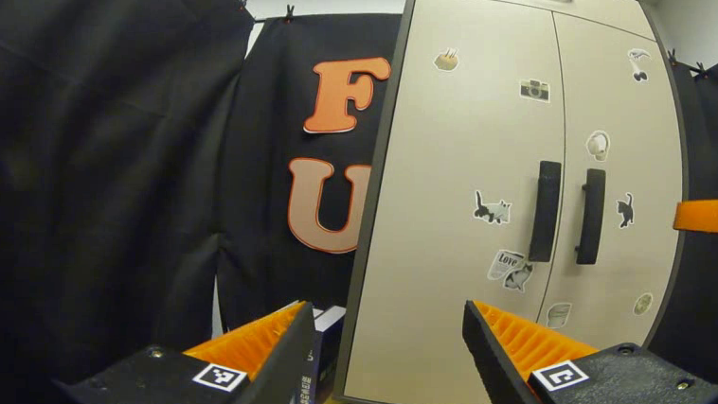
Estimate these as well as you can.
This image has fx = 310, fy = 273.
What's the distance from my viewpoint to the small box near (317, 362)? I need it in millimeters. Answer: Roughly 491 mm.
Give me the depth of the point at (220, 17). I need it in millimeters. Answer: I'd estimate 934 mm.
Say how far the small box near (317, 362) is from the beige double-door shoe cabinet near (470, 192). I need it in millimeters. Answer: Close to 438 mm.
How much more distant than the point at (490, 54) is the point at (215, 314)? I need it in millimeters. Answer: 755 mm farther.
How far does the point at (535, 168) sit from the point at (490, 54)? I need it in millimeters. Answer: About 217 mm, straight-line.
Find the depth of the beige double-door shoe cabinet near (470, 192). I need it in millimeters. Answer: Somewhere near 391 mm.
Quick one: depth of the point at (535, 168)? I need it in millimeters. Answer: It's about 369 mm away.
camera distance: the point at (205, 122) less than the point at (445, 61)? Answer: No
